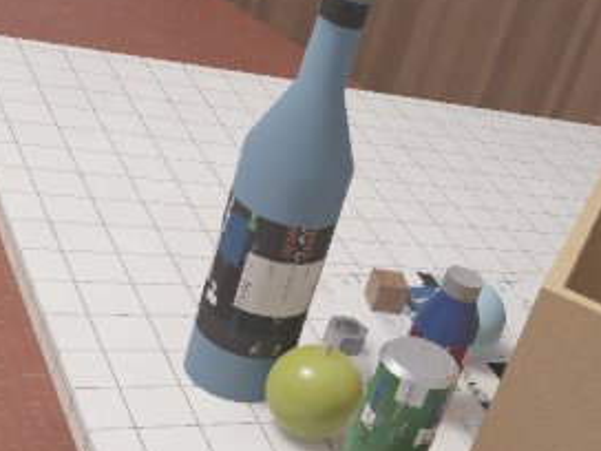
<question>Of the point at column 465, row 246 and the bottle at column 279, row 215, is the latter farther from the camera?
Options: Yes | No</question>
<answer>No</answer>
<question>What's the as-the-crow-flies distance from the can at column 392, row 432 to the point at column 58, row 54?
Options: 115 cm | 48 cm | 31 cm | 74 cm</question>
<answer>74 cm</answer>
<question>What's the range from the camera to the can at column 392, row 432?
Options: 34 cm | 73 cm</question>
<answer>73 cm</answer>
